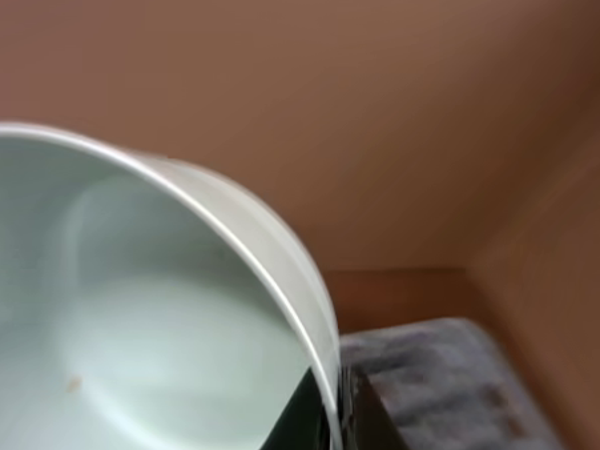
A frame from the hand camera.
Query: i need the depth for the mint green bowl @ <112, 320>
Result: Roughly 140 millimetres.
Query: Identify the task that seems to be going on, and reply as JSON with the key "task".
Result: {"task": "gripping a pale bowl-like container by its rim"}
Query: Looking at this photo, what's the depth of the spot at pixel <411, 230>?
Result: Roughly 594 millimetres.
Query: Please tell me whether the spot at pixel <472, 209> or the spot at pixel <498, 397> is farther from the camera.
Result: The spot at pixel <472, 209>.
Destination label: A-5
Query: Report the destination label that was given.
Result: The destination label is A-5.
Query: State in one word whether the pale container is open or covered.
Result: Open
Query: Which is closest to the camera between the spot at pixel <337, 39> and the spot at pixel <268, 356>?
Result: The spot at pixel <268, 356>.
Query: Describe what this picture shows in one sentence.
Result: A pale, rounded bowl-like container fills the left side of the view close to the camera, with dark gripper tips at its rim, a blurry grey and white patterned item behind it, and plain brown surfaces in the background.
